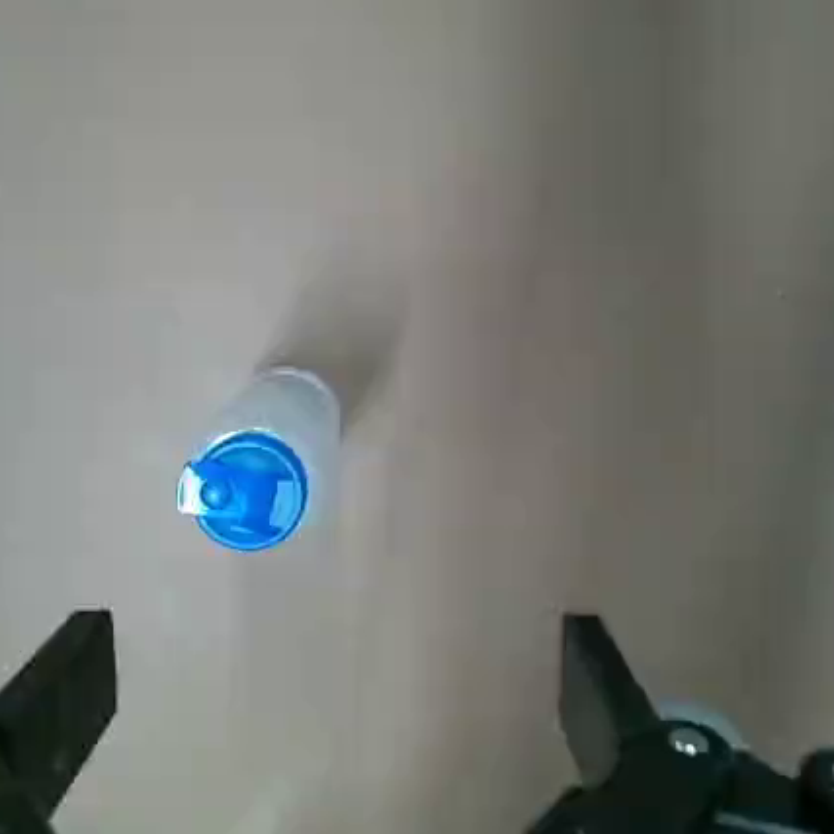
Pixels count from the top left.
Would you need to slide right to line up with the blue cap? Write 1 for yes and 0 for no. 0
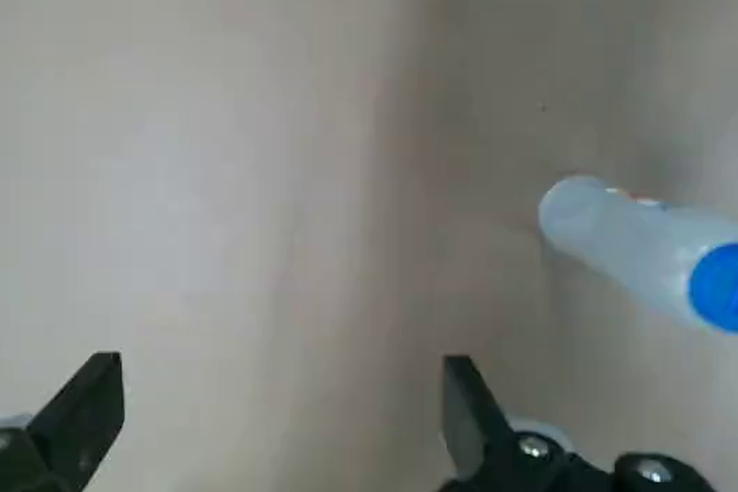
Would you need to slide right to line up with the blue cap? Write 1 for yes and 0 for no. 1
